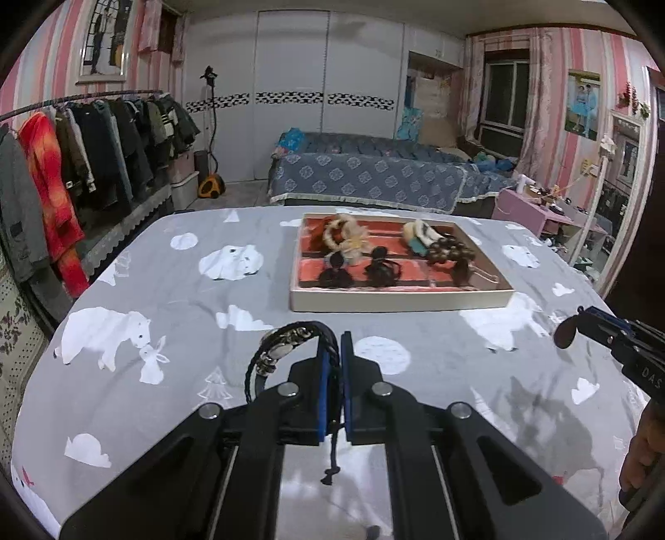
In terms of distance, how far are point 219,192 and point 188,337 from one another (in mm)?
2957

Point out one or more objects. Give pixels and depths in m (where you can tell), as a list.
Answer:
- table (175, 291): 0.325 m
- clothes rack (83, 158)
- blue bed (374, 175): 1.495 m

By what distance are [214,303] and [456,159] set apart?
284.2 cm

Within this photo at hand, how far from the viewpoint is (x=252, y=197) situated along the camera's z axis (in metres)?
2.770

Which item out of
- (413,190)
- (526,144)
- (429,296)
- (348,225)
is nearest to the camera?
(429,296)

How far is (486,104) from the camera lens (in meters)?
2.515

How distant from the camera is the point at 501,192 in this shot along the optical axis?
1598 millimetres

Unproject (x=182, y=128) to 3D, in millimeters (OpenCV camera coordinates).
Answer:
(-1398, -1338, 1792)

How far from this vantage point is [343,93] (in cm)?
276.1

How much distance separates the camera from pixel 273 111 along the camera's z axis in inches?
109.98

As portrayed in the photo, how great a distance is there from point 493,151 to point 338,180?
2.589m

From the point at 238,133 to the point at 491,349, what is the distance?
3.558 m

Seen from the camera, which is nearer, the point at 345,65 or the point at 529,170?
the point at 529,170

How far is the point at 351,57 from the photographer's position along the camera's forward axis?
8.023 feet

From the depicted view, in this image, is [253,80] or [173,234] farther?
[253,80]

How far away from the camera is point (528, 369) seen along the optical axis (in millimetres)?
237

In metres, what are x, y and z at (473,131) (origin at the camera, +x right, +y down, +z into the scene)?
(1.901, -1.912, 2.707)

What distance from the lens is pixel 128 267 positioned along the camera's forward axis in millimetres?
352
